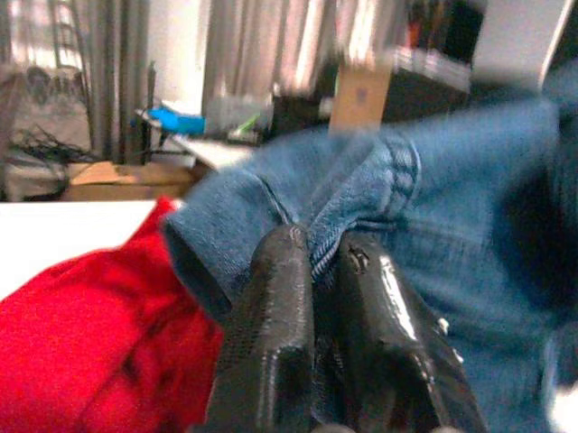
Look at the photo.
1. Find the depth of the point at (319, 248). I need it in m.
0.092
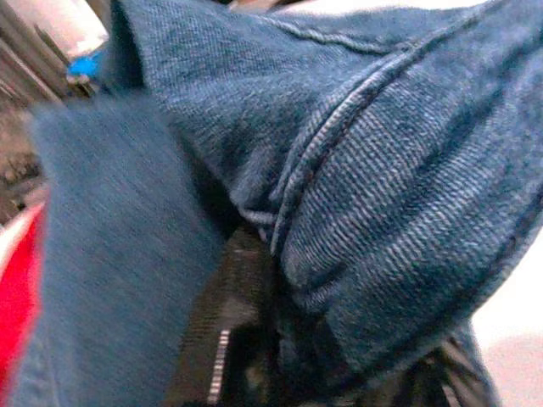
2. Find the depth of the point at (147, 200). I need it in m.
0.098
